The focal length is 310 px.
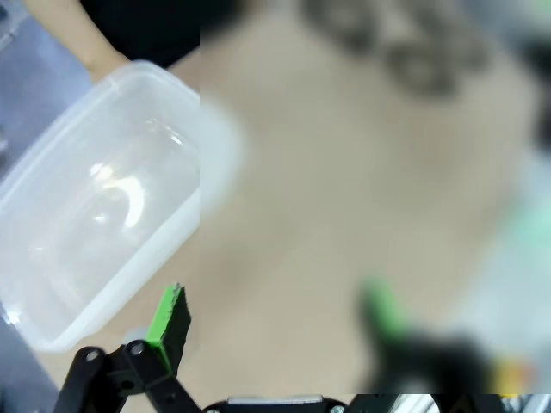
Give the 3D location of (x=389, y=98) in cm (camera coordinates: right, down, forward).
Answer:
(19.6, -19.4, 48.4)

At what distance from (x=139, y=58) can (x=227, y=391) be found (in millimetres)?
610

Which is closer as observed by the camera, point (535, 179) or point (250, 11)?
point (250, 11)

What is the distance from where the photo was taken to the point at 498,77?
54.4cm

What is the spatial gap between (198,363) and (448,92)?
0.615 m

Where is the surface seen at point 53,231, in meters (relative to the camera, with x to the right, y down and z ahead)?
(-0.313, 0.028, 0.367)

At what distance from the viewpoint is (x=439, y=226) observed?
41.9cm

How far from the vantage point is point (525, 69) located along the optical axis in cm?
57.7

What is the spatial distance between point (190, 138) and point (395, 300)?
34.3cm

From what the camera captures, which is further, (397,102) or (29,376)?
(29,376)

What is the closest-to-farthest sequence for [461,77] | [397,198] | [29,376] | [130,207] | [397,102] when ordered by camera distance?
[130,207]
[397,198]
[397,102]
[461,77]
[29,376]

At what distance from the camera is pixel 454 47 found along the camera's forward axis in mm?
555

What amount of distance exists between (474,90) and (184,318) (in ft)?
2.183

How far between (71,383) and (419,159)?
1.635 ft

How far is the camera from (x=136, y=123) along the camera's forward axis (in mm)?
402

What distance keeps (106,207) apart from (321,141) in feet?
1.057

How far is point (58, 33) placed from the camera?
0.368 m

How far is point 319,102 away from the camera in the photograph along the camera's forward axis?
47.0 centimetres

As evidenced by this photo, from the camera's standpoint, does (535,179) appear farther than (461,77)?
Yes

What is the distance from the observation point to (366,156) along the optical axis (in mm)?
446

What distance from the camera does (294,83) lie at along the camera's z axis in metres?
0.480

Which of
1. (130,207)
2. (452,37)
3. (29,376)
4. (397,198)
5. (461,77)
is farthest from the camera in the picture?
(29,376)

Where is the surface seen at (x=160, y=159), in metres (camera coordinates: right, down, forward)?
(-0.159, -0.073, 0.413)
